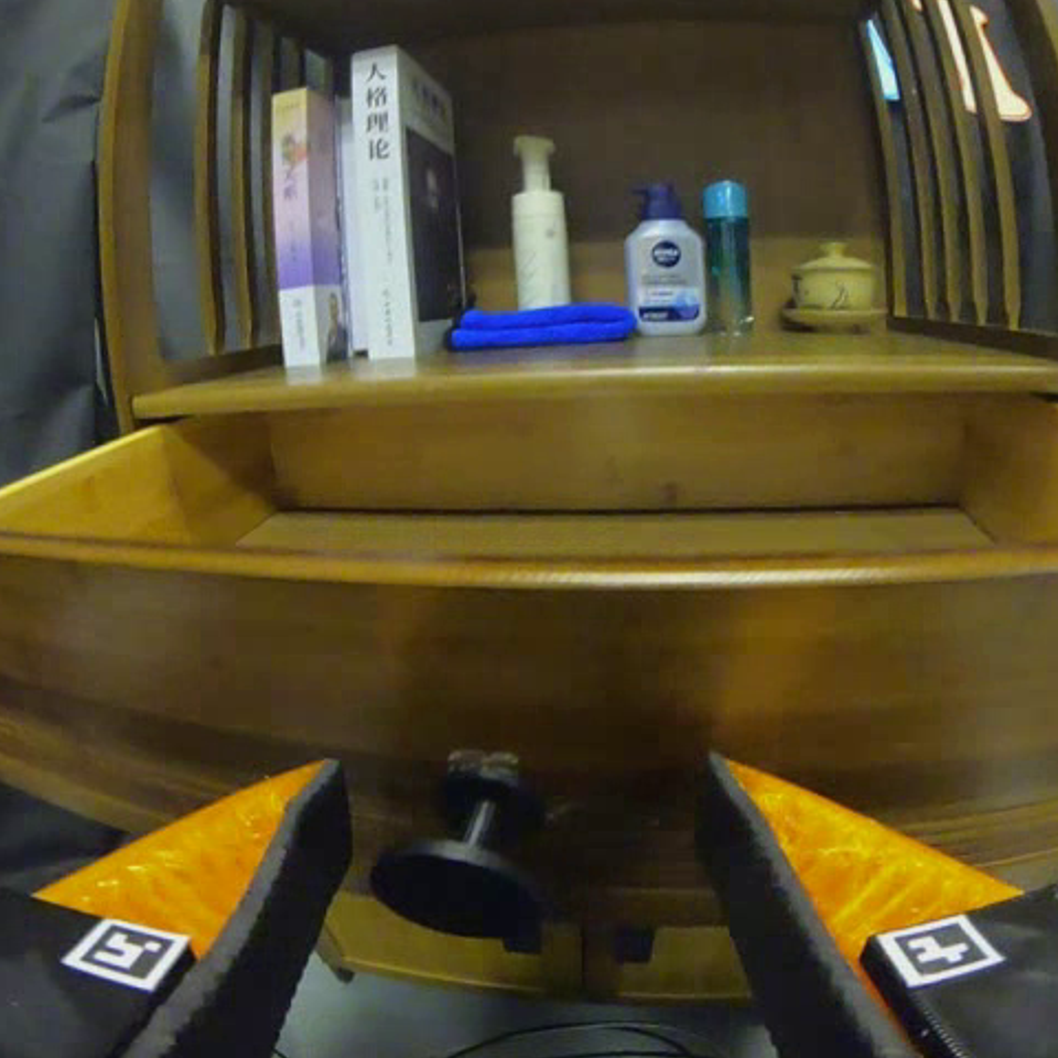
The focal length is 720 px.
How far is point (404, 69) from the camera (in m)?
0.44
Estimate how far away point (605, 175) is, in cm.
62.0
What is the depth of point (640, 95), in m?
0.59
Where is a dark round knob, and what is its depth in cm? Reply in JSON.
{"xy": [483, 799], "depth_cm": 14.6}
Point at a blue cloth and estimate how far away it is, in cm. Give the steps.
Location: (591, 320)
Edges: (452, 330), (632, 320)
Apparent size = √((632 − 452)² + (330 − 320)²) = 180 px
Physical size ≈ 13.2 cm
Distance from the camera = focal length × physical size ÷ apparent size = 720 × 13.2 ÷ 180 = 52.8 cm
